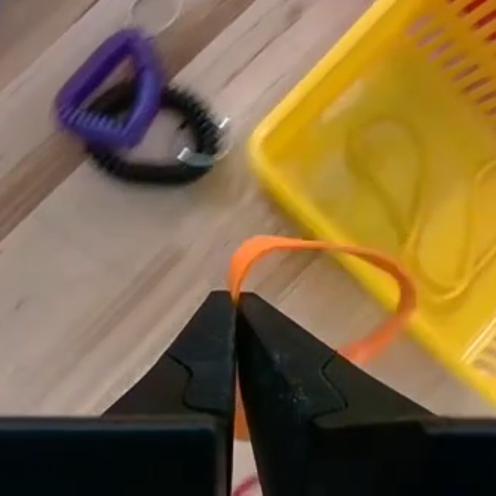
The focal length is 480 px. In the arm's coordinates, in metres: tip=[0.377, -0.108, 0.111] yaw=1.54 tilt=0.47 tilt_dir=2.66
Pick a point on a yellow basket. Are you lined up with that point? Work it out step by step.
Yellow basket: pixel (455, 149)
Spot straight below the gripper: (162, 294)
Error right in the picture ≈ 0.128 m
Error up in the picture ≈ 0.063 m
Picture right, in the arm's axes = (cos(yaw), sin(yaw)) = (cos(1.54), sin(1.54)) = (0.031, 1.000)
Picture up, in the arm's axes = (-sin(yaw), cos(yaw)) = (-1.000, 0.031)
Move = error right × picture right + error up × picture up = 0.128 × (0.031, 1.000) + 0.063 × (-1.000, 0.031) = (-0.059, 0.130) m
Goal = tip + move = (0.377, -0.108) + (-0.059, 0.130) = (0.318, 0.022) m
Length of the move = √((-0.059)² + 0.130²) = 0.143 m
Lined up (within 0.02 m)? 0.143 ≥ 0.02, so no
